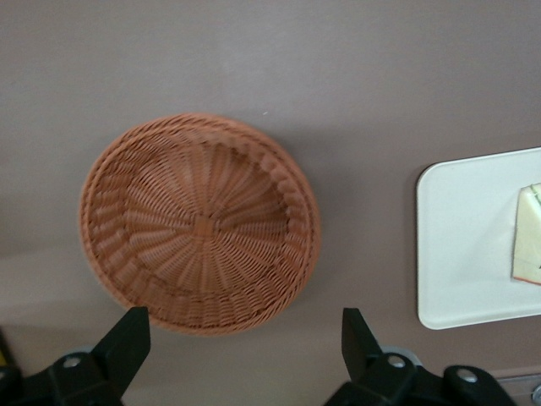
Horizontally speaking, is the basket near (199, 217) right of the tool tip?
[A] No
[B] Yes
[A] No

How far forward, along the gripper's axis, is the basket near (199, 217) from the tips of the jaws?
[A] 29.9 inches
[B] 21.3 inches
[C] 10.8 inches
[D] 15.2 inches
[C] 10.8 inches

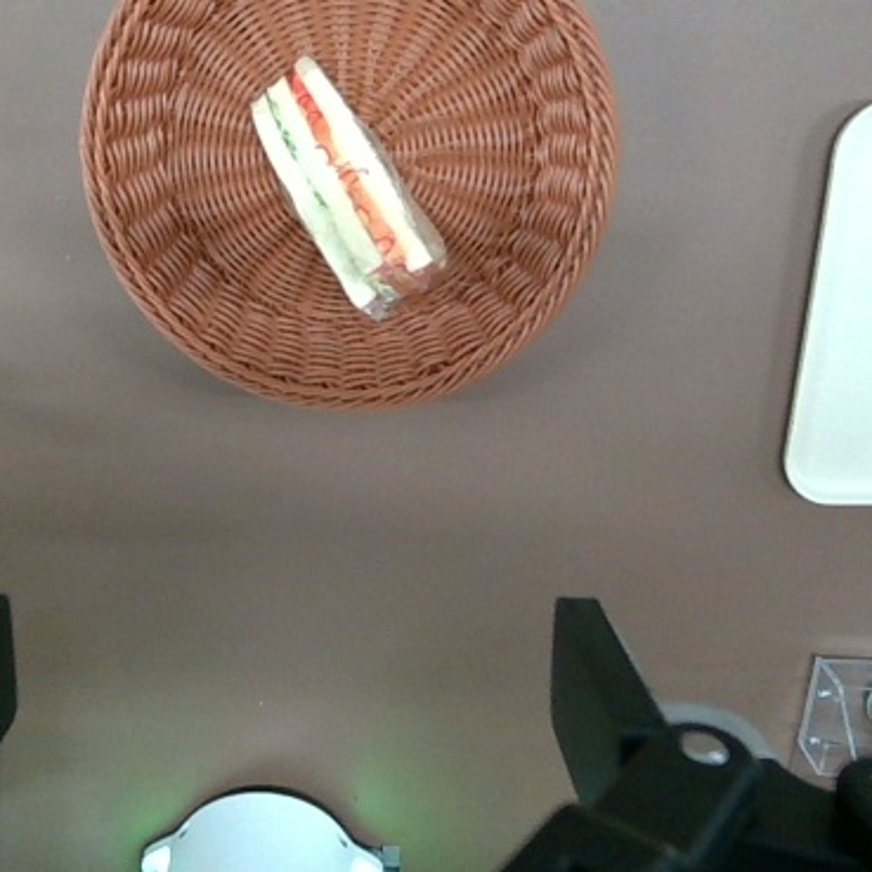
Horizontally speaking, is the basket near (454, 38) right of the tool tip?
[A] Yes
[B] No
[A] Yes

How far forward, along the gripper's axis, is the basket near (454, 38) from the tips of the jaws?
[A] 10.2 inches
[B] 4.6 inches
[C] 15.1 inches
[D] 6.8 inches
[C] 15.1 inches

